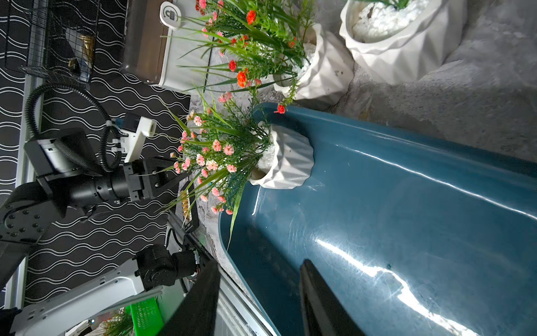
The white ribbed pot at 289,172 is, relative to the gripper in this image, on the right.
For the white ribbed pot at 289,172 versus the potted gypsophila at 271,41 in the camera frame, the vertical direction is down.
